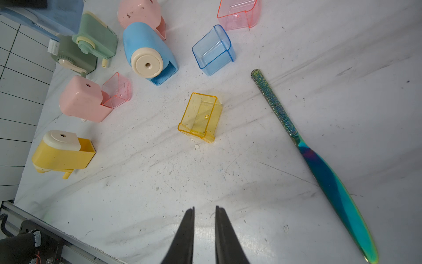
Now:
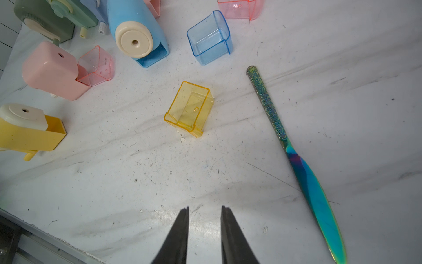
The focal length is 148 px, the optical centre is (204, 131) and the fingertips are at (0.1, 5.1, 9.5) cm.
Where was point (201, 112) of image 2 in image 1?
[210, 119]
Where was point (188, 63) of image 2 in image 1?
[195, 76]
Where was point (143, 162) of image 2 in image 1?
[162, 171]
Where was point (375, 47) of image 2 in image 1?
[381, 32]
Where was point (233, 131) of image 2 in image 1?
[244, 133]
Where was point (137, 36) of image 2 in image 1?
[149, 59]
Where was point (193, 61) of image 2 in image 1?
[200, 73]
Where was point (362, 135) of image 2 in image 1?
[378, 122]
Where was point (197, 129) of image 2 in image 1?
[208, 135]
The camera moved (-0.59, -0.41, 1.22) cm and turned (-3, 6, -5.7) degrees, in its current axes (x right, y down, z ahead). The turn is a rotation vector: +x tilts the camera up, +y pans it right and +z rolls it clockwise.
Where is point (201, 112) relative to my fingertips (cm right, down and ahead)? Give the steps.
In image 1: (210, 119)
Lens distortion: small
With the camera's turn undone = (210, 119) rotated by (3, -6, 5.7) degrees = (196, 111)
Shift in x = 196 - 201 = -5 px, too small to triangulate
Estimated depth ≈ 19.1 cm
Right of the camera = (x - centre x) * depth / focal length = (201 - 204) * 19.1 / 148 = -0.4 cm
Down from the camera = (y - centre y) * depth / focal length = (112 - 131) * 19.1 / 148 = -2.5 cm
From the fingertips = (right, down, depth) - fingertips = (-0.4, -2.5, 19.1) - (0.1, 5.1, 9.5) = (-0.5, -7.6, 9.6) cm
Would the fingertips close on that exact spot? no
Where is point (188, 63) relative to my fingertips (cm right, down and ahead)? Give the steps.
In image 1: (195, 76)
Lens distortion: small
With the camera's turn undone = (195, 76) rotated by (3, -6, 5.7) degrees = (185, 65)
Shift in x = 185 - 188 = -3 px, too small to triangulate
Estimated depth ≈ 24.7 cm
Right of the camera ≈ -2.8 cm
Down from the camera ≈ -10.6 cm
From the fingertips = (right, down, depth) - fingertips = (-2.8, -10.6, 24.7) - (0.1, 5.1, 9.5) = (-2.9, -15.7, 15.2) cm
Would the fingertips close on that exact spot? no
